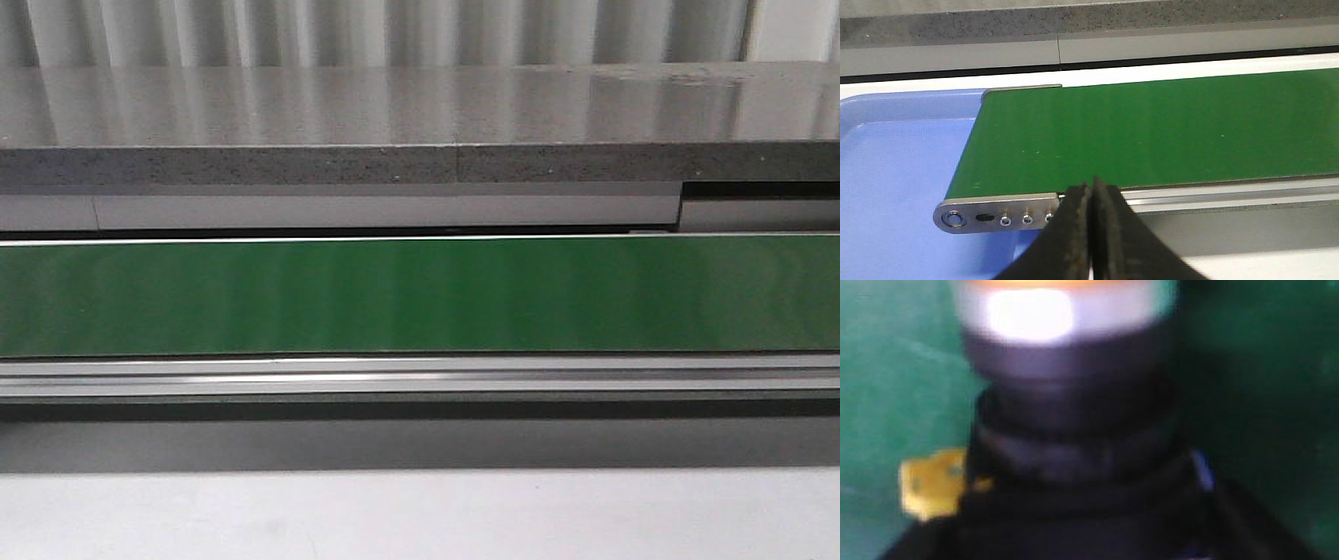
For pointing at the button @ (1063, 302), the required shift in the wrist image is up.
